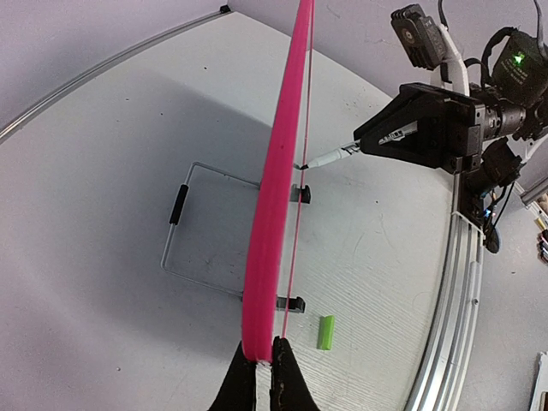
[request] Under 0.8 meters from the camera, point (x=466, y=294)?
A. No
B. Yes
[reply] B
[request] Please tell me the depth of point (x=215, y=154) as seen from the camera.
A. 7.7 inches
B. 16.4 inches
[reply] B
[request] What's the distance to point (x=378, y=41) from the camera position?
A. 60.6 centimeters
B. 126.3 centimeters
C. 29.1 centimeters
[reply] A
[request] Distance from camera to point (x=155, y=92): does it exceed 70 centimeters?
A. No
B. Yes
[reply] A
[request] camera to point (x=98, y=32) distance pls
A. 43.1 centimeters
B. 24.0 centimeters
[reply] A
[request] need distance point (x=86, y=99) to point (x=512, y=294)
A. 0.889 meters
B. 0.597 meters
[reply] A
